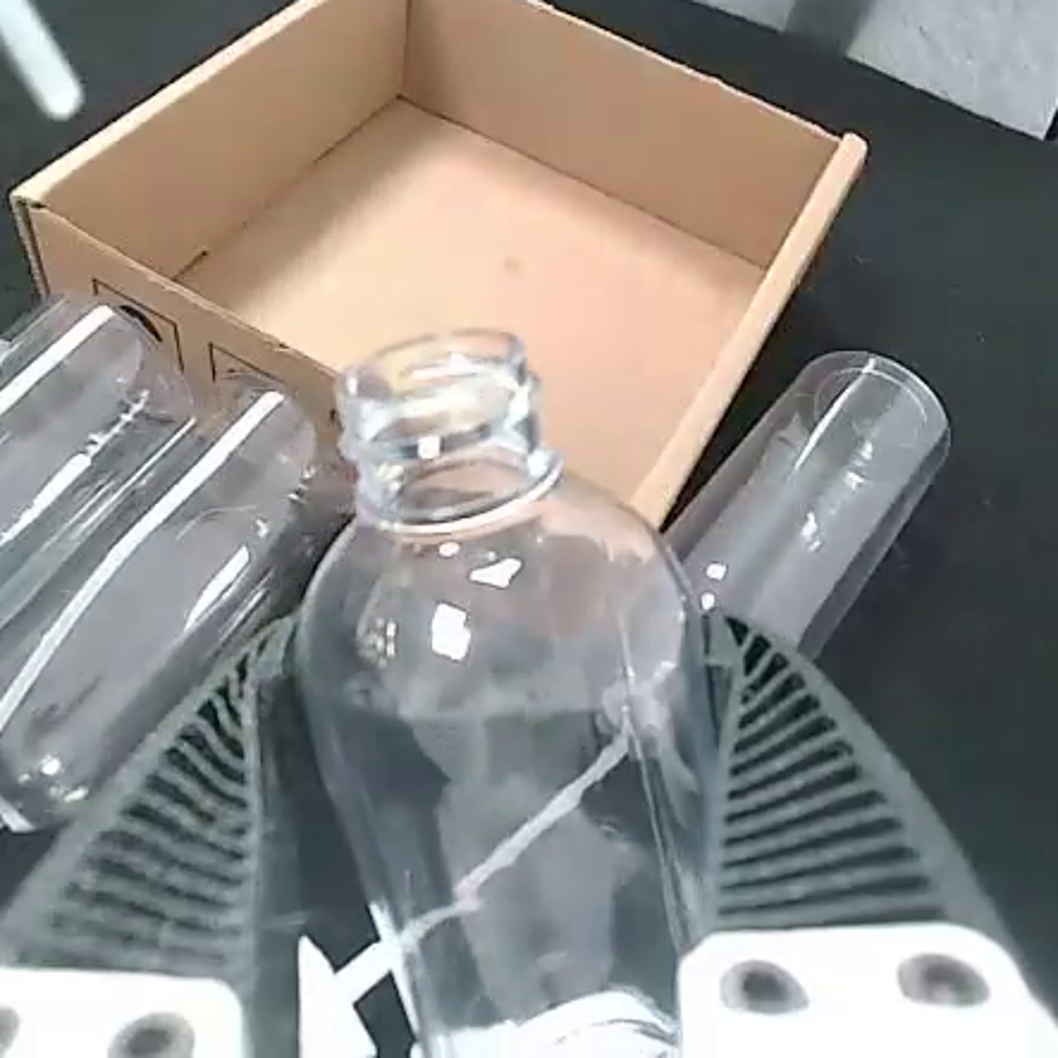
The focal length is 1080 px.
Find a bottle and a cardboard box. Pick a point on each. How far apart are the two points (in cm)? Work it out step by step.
Bottle: pixel (505, 686), depth ~ 10.0 cm
Cardboard box: pixel (423, 151), depth ~ 33.3 cm
Offset in the image plane ~ 12.1 cm
Depth offset = 33.3 - 10.0 = 23.3 cm
Straight-line distance = sqrt(offset in the image plane**2 + depth offset**2) = sqrt(12.1**2 + 23.3**2) = 26.3 cm
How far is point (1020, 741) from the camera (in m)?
0.253
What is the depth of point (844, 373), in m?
0.262
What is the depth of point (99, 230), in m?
0.253
